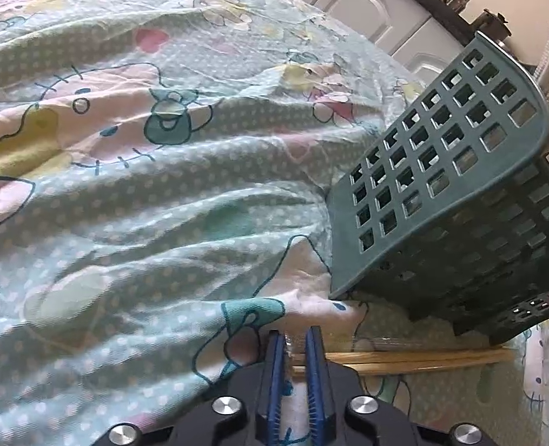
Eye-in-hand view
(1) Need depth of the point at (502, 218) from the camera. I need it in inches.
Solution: 4.0 in
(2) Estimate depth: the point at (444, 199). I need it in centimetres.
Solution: 10.7 cm
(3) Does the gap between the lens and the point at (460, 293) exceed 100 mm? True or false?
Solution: true
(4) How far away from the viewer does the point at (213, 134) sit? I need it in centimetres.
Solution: 15.8 cm
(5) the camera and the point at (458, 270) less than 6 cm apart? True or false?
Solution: false
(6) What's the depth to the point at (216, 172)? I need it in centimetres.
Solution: 14.6 cm
